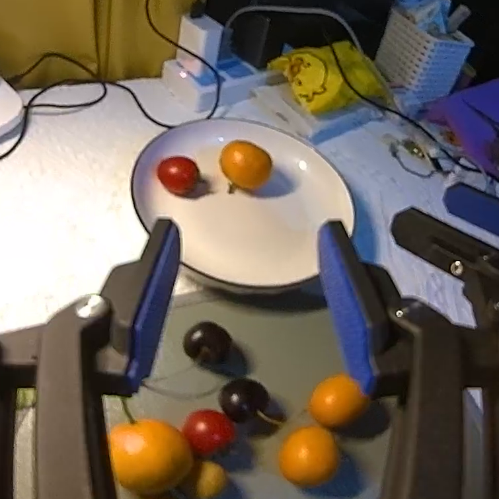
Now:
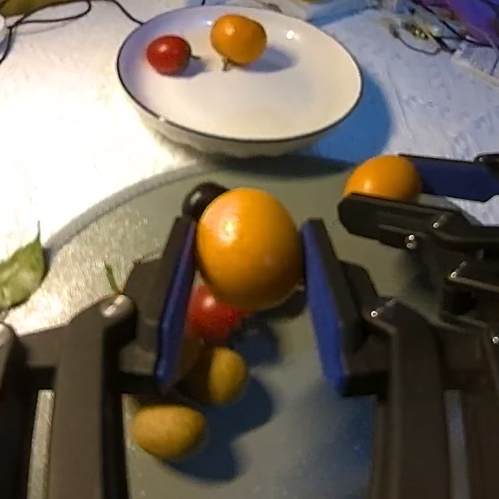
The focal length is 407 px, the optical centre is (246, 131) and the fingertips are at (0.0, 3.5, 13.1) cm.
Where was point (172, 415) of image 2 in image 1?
out of view
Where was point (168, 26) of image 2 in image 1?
[181, 142]
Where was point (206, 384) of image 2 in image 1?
[195, 489]
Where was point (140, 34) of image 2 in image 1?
[154, 147]
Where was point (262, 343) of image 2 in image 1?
[241, 455]
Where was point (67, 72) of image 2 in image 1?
[80, 172]
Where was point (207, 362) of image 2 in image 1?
[198, 474]
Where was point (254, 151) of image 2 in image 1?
[250, 291]
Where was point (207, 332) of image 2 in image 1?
[198, 450]
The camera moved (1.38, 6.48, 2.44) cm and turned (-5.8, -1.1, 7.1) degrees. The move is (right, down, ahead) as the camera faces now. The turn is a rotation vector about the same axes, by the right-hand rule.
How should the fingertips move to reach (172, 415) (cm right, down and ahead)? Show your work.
In image 1: out of view, so can't triangulate
Depth: about 11.5 cm
Right of the camera: about -2.6 cm
Down from the camera: about 9.9 cm
Offset = (right, down, depth) - fingertips = (-2.6, 9.9, 11.5) - (0.0, 3.5, 13.1) = (-2.6, 6.4, -1.6) cm
Between the fingers? no
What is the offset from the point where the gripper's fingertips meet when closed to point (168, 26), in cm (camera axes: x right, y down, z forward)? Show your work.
In image 1: (181, 142)
Lens distortion: small
With the camera's turn undone = (181, 142) rotated by (5.8, 1.1, -7.1) degrees = (188, 108)
Shift in y = 108 - 26 = 82 px
Pixels from centre = 108 - 131 = -23 px
Depth = (focal length * move down - pixels from centre * move ahead) / shift = (407 * 6.48 - (-23) * 2.44) / 82 = (2637.36 - (-56.12)) / 82 = 2693.48 / 82 = 32.8 cm
Right of the camera: about -6.5 cm
Down from the camera: about -8.8 cm
Offset = (right, down, depth) - fingertips = (-6.5, -8.8, 32.8) - (0.0, 3.5, 13.1) = (-6.5, -12.3, 19.7) cm
Between the fingers? no
